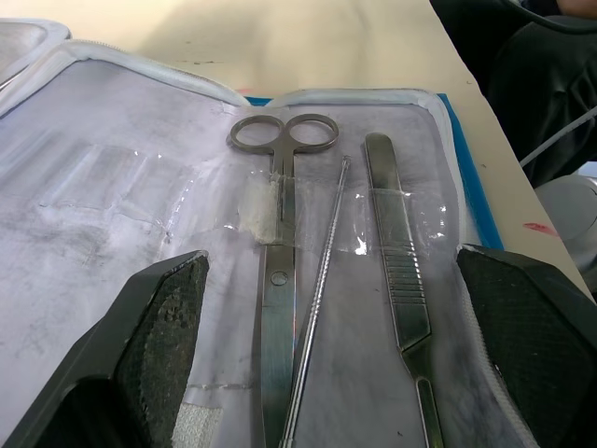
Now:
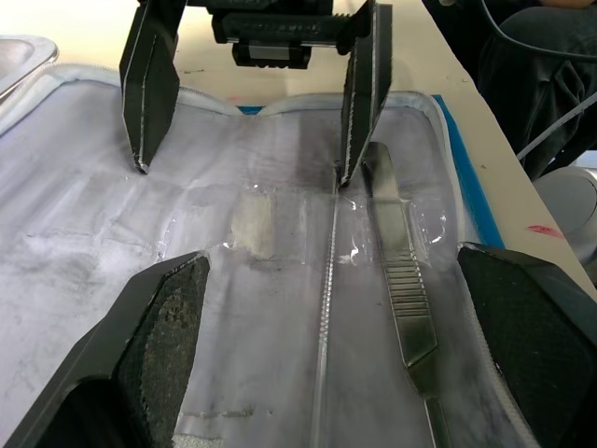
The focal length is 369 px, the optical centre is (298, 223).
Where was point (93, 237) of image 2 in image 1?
[104, 211]
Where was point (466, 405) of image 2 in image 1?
[456, 387]
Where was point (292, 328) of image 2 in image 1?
[292, 308]
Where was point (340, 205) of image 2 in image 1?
[342, 195]
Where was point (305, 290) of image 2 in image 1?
[306, 274]
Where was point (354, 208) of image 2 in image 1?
[355, 198]
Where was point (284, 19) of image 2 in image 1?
moved
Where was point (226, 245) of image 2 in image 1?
[231, 227]
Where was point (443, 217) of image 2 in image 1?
[443, 211]
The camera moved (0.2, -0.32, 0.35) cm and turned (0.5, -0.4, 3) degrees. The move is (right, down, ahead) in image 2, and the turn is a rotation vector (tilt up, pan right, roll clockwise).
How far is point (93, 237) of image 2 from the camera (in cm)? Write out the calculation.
Same point in image 1: (104, 211)
Lens distortion: small
Corrected for the turn = (104, 211) rotated by (-0.5, 0.4, -3) degrees = (107, 224)
Shift in x = 107 - 93 = 14 px
Pixels from centre = 107 - 298 = -191 px
Depth = (focal length × move right - pixels from centre × move ahead) / shift = (369 × 0.2 - (-191) × 0.35) / 14 = (73.8 - (-66.85)) / 14 = 140.65 / 14 = 10.0 cm
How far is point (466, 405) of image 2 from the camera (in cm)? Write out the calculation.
Same point in image 1: (456, 387)
Lens distortion: small
Corrected for the turn = (456, 387) rotated by (-0.5, 0.4, -3) degrees = (468, 383)
Shift in y = 383 - 405 = -22 px
Pixels from centre = 383 - 223 = 160 px
Depth = (focal length × move down - pixels from centre × move ahead) / shift = (369 × (-0.32) - 160 × 0.35) / (-22) = (-118.08 - 56) / (-22) = -174.08 / (-22) = 7.9 cm
